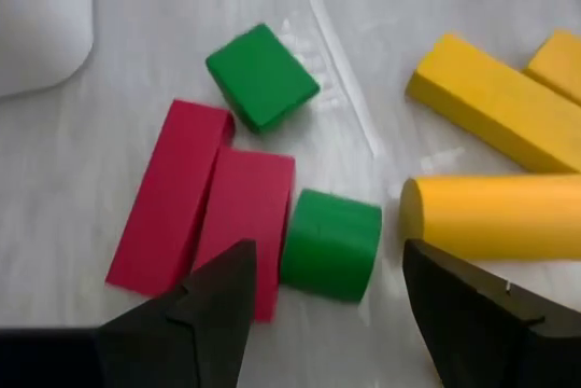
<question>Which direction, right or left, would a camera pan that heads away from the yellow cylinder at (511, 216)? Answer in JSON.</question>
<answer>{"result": "left"}</answer>
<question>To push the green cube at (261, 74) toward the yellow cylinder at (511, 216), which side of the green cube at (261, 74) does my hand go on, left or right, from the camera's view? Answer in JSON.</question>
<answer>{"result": "left"}</answer>
